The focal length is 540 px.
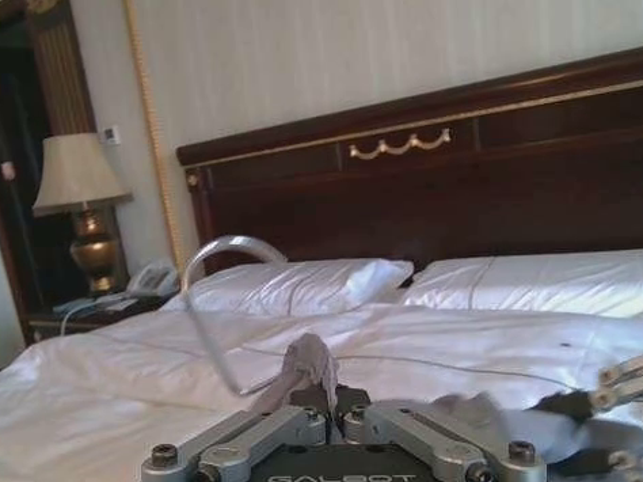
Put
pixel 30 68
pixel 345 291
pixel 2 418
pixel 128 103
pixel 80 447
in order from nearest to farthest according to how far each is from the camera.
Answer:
pixel 80 447, pixel 2 418, pixel 345 291, pixel 128 103, pixel 30 68

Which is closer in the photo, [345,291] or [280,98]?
[345,291]

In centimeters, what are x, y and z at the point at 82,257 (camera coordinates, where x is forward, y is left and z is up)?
(239.9, 109.9, -7.4)

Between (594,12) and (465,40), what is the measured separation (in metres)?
0.349

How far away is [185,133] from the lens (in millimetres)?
2338

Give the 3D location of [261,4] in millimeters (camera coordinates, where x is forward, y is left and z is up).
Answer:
(2029, 226, 875)

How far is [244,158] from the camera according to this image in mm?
2134

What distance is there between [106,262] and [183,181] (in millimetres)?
527

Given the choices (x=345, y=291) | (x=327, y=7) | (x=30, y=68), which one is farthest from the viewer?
(x=30, y=68)

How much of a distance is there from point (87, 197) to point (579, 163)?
6.163 feet

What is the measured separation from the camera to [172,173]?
2.422 m

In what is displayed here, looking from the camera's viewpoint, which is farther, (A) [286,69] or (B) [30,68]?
(B) [30,68]

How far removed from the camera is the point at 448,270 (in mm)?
1566

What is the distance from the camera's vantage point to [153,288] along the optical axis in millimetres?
2241

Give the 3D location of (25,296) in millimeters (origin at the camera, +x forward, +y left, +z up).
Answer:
(3321, 1906, -356)

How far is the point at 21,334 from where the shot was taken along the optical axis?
3372 mm

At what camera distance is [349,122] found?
187.7 centimetres

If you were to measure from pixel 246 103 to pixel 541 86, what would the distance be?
43.16 inches

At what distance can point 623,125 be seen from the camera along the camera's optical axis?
1487 mm

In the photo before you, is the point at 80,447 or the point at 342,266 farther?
the point at 342,266

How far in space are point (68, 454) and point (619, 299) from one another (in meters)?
1.150

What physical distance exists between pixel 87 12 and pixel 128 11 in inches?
11.33

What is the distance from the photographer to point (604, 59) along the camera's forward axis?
148.1 cm
